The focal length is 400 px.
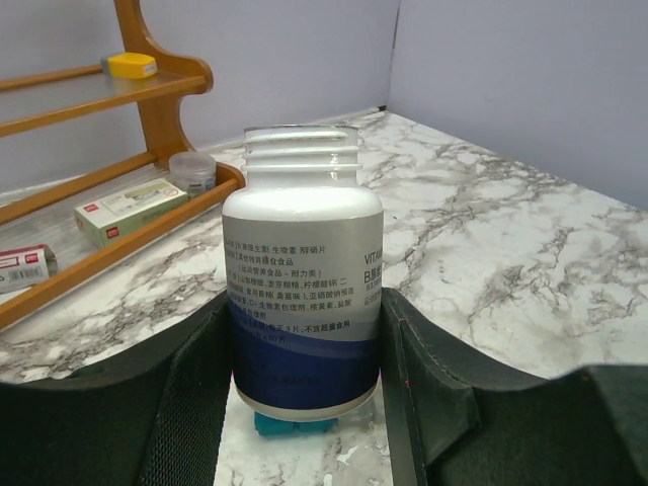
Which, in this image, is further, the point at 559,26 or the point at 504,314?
the point at 559,26

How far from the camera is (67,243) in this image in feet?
1.501

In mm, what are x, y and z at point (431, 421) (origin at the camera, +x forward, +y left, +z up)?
(75, -20, -33)

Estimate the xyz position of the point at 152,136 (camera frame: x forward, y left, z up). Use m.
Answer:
(0.595, 0.264, 0.169)

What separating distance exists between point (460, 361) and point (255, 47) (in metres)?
0.724

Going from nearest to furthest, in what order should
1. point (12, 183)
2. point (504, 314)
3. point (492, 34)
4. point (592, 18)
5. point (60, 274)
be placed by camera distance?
point (60, 274)
point (504, 314)
point (12, 183)
point (592, 18)
point (492, 34)

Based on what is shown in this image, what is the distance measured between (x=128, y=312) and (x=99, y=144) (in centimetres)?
32.4

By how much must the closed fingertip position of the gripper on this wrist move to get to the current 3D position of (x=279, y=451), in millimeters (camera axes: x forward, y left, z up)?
(134, 27, -127)

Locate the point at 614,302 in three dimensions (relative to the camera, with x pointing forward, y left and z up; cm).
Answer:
(43.4, -31.7, -6.0)

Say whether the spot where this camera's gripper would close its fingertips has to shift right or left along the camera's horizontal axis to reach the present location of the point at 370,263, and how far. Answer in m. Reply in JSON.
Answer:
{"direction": "right", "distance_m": 0.019}

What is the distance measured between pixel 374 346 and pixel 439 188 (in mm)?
544

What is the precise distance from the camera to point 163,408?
7.7 centimetres

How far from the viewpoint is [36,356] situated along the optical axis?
33.4cm

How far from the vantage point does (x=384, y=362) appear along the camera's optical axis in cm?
13.2

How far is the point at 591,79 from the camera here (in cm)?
64.2

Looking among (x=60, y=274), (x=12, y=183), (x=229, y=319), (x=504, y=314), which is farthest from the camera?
(x=12, y=183)

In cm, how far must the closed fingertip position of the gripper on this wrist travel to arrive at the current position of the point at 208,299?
27.9

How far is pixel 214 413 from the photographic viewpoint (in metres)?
0.111

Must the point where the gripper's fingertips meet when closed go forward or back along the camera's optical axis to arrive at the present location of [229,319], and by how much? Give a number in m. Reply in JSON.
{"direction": "back", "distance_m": 0.023}

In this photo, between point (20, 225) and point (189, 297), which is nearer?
point (189, 297)

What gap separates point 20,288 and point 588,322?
0.560 metres

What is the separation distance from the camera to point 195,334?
98 mm

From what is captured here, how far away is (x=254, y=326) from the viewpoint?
112 millimetres

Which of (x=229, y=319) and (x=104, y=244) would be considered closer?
(x=229, y=319)

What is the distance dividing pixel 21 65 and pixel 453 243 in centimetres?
57.4

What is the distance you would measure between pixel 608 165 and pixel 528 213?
216mm

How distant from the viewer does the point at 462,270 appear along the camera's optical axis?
1.519 ft
